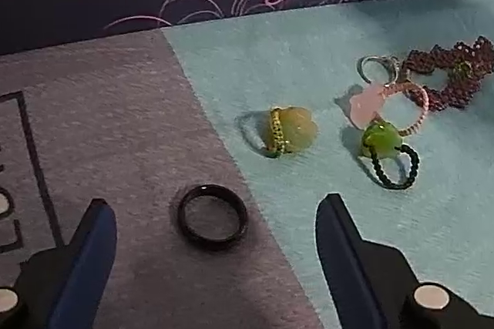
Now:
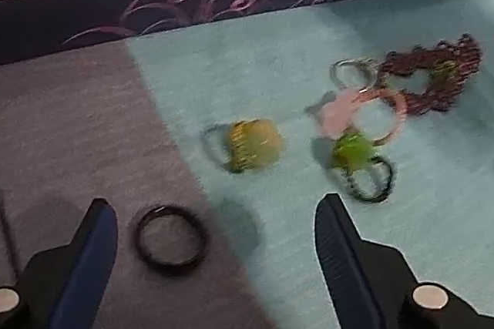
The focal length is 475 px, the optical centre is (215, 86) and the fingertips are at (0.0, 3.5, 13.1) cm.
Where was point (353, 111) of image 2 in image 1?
[379, 104]
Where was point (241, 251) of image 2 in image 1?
[277, 230]
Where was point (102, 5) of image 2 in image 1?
out of view
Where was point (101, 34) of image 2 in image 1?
[140, 21]
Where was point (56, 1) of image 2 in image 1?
out of view
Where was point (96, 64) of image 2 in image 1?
[135, 50]
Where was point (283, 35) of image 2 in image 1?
[310, 31]
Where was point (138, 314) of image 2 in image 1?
[180, 289]
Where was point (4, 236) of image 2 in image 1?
[46, 213]
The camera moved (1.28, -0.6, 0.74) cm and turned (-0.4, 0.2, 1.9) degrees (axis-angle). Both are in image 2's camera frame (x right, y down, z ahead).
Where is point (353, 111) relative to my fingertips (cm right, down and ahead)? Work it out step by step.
Same point in image 1: (379, 104)
Lens distortion: too large to triangulate
Depth by eye ~ 18.4 cm
Right of the camera ~ 5.5 cm
Down from the camera ~ 1.0 cm
Offset = (right, down, depth) - fingertips = (5.5, 1.0, 18.4) - (0.0, 3.5, 13.1) = (5.5, -2.5, 5.3) cm
If I closed now, would that point be between the fingertips? no
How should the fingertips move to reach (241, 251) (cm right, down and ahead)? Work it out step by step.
Same point in image 1: (277, 230)
Lens distortion: small
With the camera's turn undone = (277, 230) rotated by (0.4, -0.2, -1.9) degrees = (280, 224)
Disparity in x = 280 - 241 = 39 px
Pixels from centre = 280 - 215 = 65 px
Depth = (focal length * move right - pixels from centre * move ahead) / disparity = (475 * 1.28 - 65 * 0.74) / 39 = (608 - 48.1) / 39 = 559.9 / 39 = 14.4 cm
Right of the camera ~ 0.8 cm
Down from the camera ~ 5.2 cm
Offset = (right, down, depth) - fingertips = (0.8, 5.2, 14.4) - (0.0, 3.5, 13.1) = (0.8, 1.7, 1.3) cm
If I closed now, would that point be between the fingertips? no
